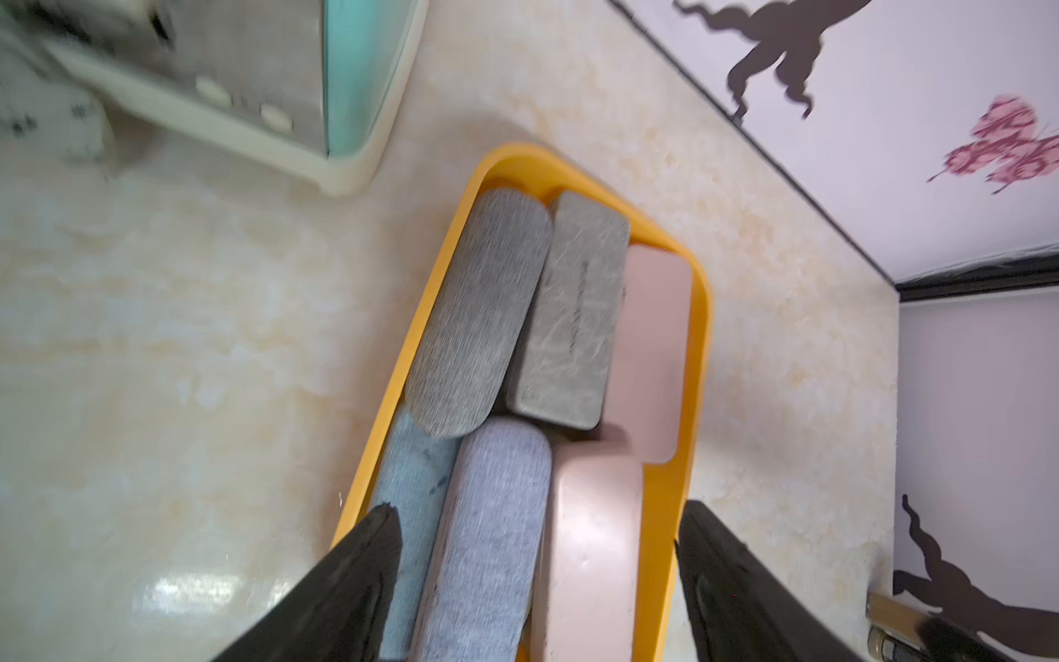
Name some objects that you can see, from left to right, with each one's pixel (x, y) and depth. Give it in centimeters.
- white and teal container: [312, 90], 17.8 cm
- gray fabric case: [459, 367], 22.1 cm
- gray fabric case: [474, 607], 20.5 cm
- yellow plastic tray: [534, 170], 27.2 cm
- gray fabric case: [558, 370], 25.3 cm
- pink box: [643, 396], 29.0 cm

